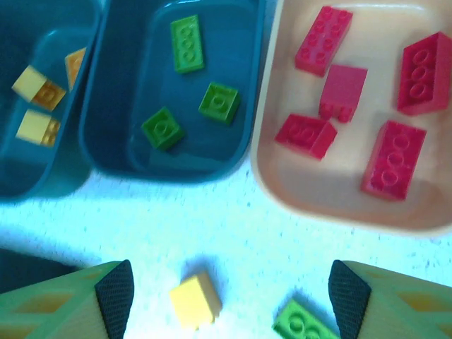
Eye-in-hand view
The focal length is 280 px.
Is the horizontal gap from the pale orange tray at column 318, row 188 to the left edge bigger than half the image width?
Yes
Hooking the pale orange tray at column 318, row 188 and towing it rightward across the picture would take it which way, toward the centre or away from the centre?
Away from the centre
